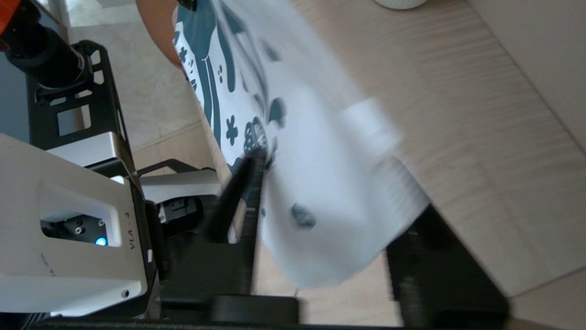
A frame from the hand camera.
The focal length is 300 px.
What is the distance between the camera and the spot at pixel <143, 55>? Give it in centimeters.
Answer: 148.0 centimeters
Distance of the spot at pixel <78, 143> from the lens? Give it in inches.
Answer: 20.1 inches
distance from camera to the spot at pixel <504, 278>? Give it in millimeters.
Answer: 231 millimeters
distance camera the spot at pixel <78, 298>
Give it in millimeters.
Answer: 392 millimeters
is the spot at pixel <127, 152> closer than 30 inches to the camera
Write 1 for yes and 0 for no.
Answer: 1
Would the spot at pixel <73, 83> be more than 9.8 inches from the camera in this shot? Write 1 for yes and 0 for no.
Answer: 1
